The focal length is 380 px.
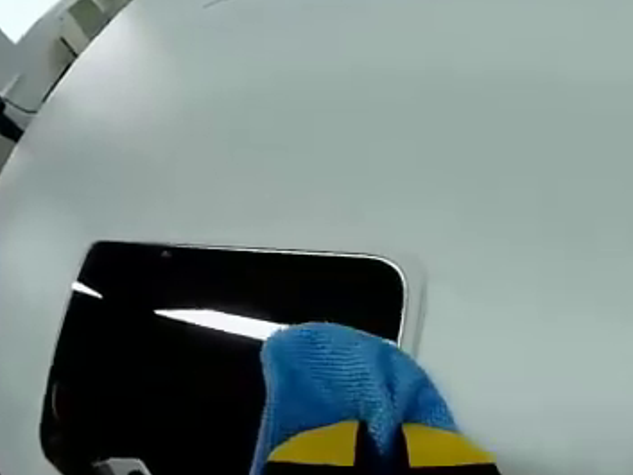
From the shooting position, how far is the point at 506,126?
16.8cm

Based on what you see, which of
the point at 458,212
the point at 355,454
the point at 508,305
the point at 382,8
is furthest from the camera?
the point at 382,8

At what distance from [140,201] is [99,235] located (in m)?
0.045

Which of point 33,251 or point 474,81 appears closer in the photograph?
point 474,81

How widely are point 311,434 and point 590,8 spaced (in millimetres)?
334

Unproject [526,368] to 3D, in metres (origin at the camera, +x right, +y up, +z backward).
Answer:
(0.075, -0.047, -0.116)

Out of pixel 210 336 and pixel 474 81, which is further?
pixel 474 81

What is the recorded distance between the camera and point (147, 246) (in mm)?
211

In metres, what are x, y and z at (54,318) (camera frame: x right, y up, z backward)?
(-0.198, -0.056, -0.228)

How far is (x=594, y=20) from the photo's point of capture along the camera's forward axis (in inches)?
7.40

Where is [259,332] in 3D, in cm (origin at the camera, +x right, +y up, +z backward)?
(-2.5, -4.0, -15.6)

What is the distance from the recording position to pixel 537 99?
170 mm

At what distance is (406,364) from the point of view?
0.357 ft

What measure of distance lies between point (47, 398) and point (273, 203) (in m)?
0.206

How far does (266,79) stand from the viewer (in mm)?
258

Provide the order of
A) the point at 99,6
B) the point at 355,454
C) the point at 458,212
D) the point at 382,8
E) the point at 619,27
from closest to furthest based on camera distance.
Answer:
the point at 355,454, the point at 458,212, the point at 619,27, the point at 382,8, the point at 99,6

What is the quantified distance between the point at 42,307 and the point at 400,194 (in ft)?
0.925

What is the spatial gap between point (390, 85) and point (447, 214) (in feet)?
0.324

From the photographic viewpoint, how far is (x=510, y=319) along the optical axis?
126mm

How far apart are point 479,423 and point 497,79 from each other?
7.10 inches

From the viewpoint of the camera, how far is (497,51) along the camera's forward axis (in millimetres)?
198

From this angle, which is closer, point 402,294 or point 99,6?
point 402,294

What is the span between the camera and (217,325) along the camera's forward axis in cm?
16.6
